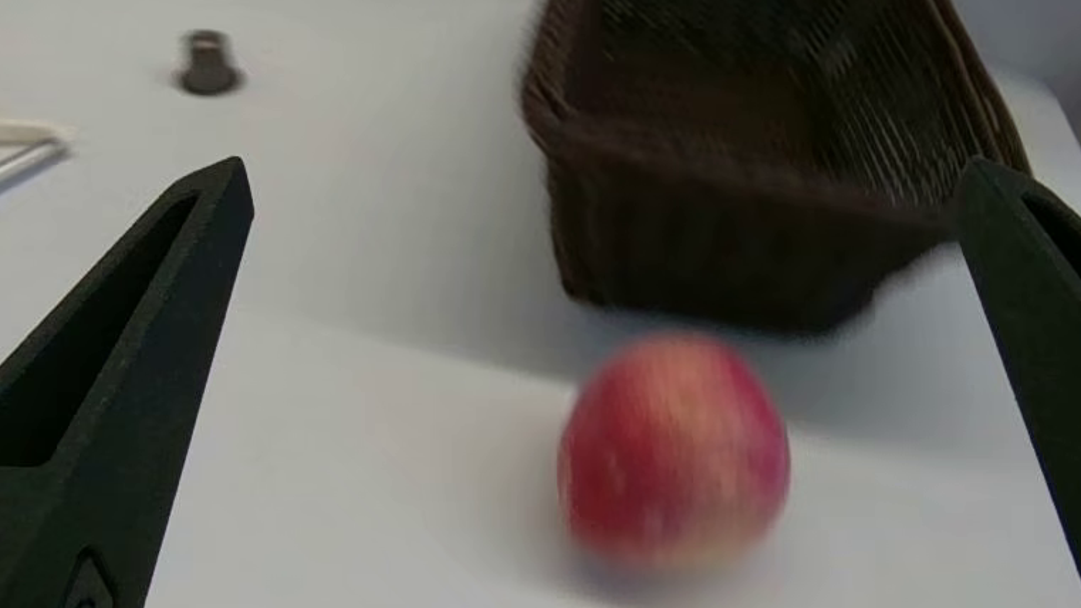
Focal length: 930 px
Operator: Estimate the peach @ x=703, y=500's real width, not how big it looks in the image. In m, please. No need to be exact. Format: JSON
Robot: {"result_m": 0.07}
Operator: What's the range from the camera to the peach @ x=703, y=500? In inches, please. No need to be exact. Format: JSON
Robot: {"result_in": 11}
